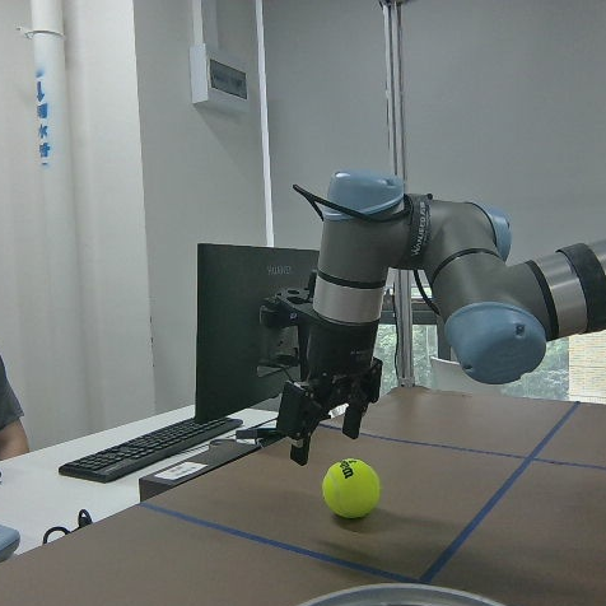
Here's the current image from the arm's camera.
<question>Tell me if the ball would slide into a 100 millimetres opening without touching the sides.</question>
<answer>yes</answer>
